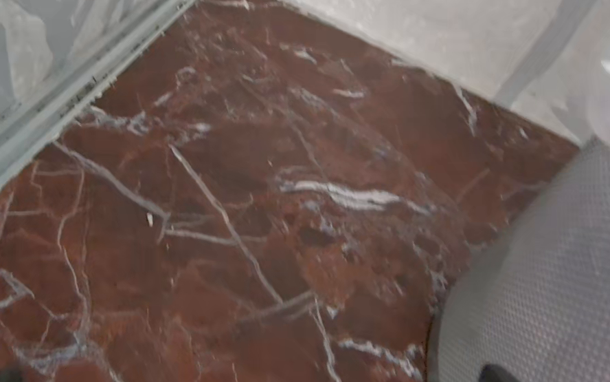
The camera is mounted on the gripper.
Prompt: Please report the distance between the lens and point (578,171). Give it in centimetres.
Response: 23.2 centimetres.

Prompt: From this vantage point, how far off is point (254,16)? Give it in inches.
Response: 18.3 inches.

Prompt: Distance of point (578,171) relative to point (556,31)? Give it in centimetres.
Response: 28.5 centimetres.

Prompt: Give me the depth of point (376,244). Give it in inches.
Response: 14.4 inches.

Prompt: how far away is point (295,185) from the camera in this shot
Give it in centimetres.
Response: 37.2 centimetres.

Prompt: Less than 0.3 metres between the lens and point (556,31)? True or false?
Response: False.

